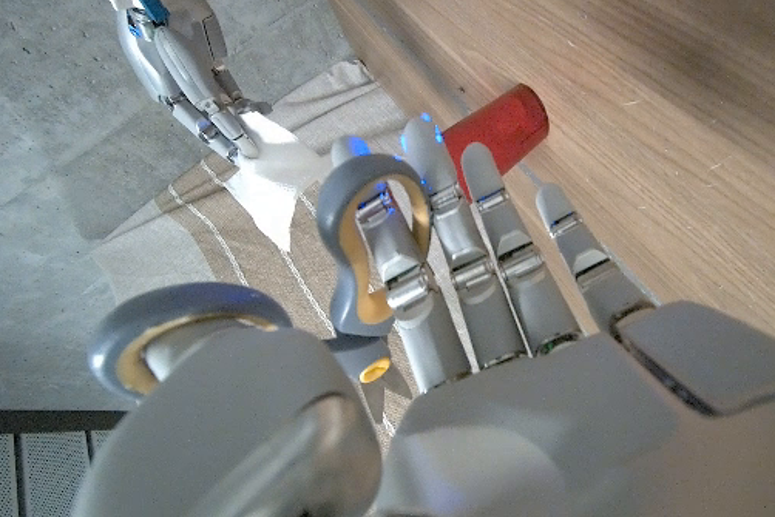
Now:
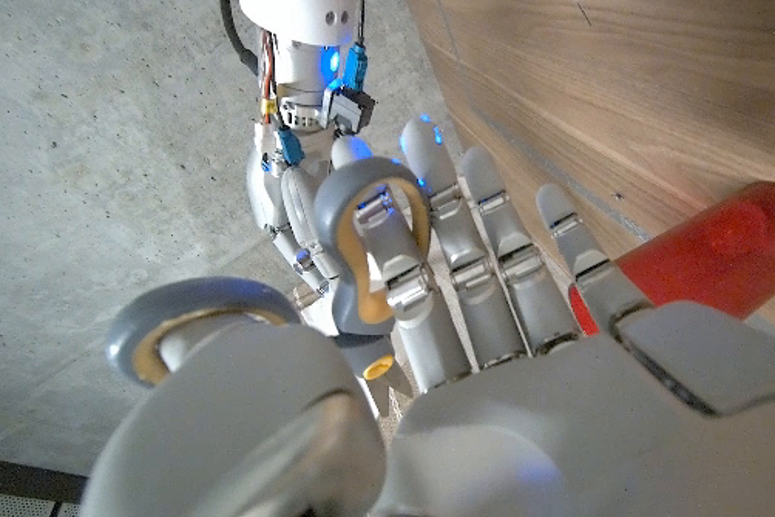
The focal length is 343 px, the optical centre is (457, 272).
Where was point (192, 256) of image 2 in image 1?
[21, 151]
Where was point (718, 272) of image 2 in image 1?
[488, 142]
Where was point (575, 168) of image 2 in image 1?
[433, 63]
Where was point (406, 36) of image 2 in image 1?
out of view
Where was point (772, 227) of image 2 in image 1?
[520, 114]
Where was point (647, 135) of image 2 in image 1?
[468, 42]
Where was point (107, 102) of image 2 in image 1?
out of view
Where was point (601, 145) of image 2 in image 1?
[445, 46]
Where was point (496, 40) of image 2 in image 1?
out of view
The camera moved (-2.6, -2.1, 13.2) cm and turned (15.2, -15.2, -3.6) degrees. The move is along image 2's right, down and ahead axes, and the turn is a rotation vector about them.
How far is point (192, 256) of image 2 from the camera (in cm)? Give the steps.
Same point in image 1: (21, 151)
Lens distortion: small, but non-square pixels can throw off triangulation
Depth by eye ≈ 85.9 cm
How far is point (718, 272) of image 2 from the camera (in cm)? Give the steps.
Same point in image 1: (488, 142)
Lens distortion: small, but non-square pixels can throw off triangulation
Depth by eye ≈ 19.3 cm
